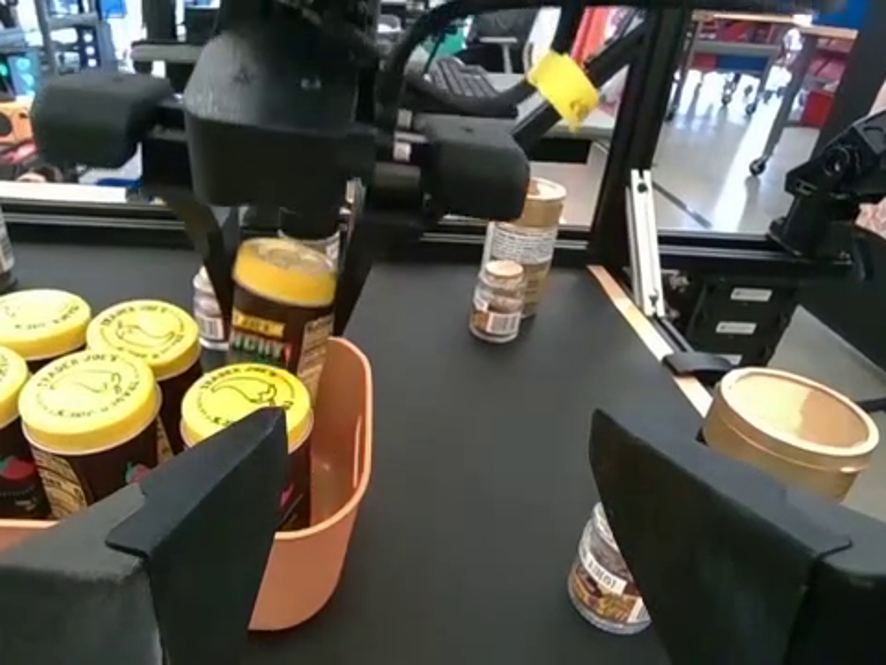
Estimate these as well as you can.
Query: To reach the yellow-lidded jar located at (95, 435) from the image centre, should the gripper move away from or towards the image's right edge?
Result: away from
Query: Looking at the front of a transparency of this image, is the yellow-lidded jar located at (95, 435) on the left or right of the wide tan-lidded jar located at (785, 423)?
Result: left
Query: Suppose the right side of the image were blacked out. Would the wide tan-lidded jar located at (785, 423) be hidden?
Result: yes
